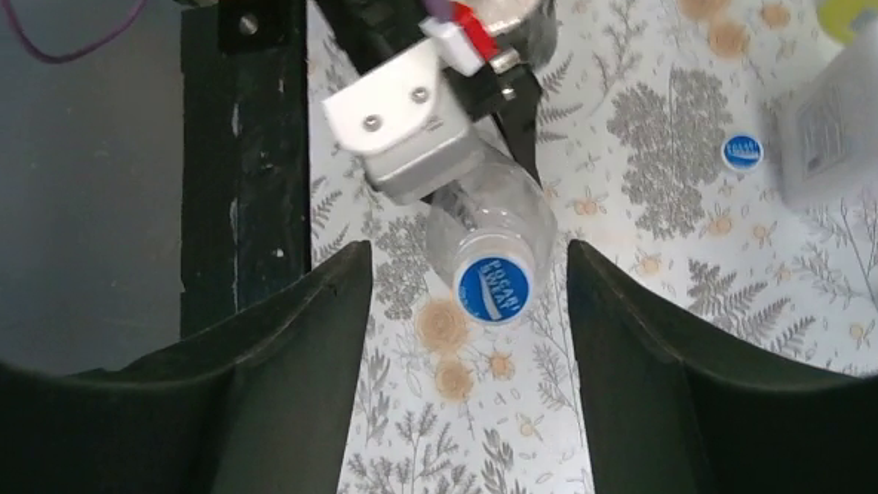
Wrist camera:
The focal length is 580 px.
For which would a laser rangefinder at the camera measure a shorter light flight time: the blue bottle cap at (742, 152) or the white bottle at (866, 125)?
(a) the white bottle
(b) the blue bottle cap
(a) the white bottle
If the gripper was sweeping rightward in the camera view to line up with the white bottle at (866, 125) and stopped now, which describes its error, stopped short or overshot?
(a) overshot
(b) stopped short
(b) stopped short
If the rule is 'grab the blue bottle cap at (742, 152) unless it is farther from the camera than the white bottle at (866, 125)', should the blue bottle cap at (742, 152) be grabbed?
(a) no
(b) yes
(a) no
